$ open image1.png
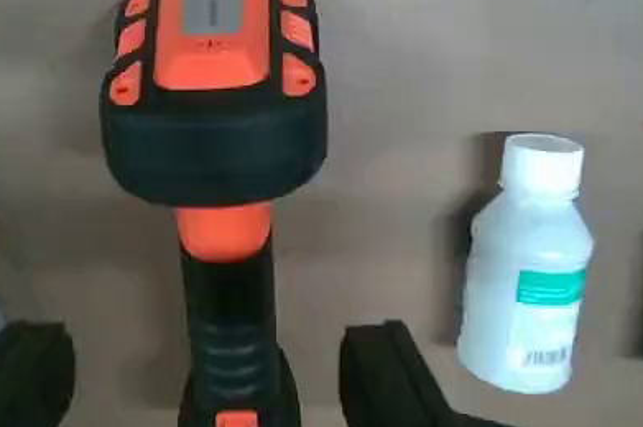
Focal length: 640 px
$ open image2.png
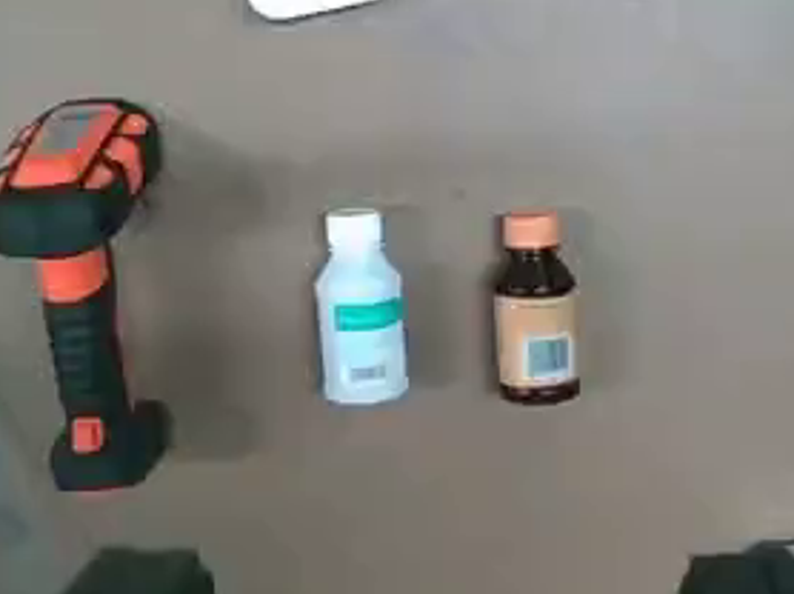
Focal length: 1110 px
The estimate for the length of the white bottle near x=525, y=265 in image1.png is 4.1 in.
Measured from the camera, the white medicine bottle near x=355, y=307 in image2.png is 22.5 in away.
